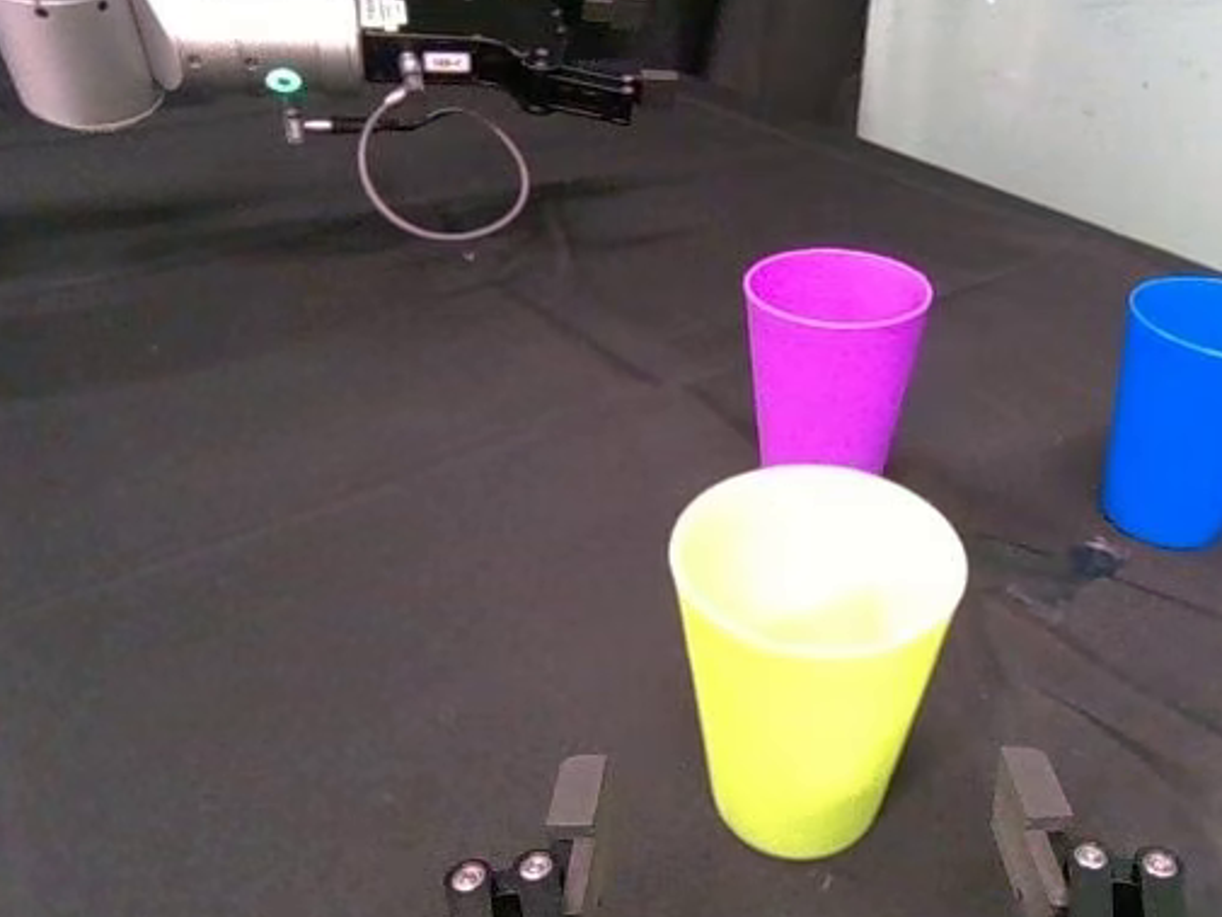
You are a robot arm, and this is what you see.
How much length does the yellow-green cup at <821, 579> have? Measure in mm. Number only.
91
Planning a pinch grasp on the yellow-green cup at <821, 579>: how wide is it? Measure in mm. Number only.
56
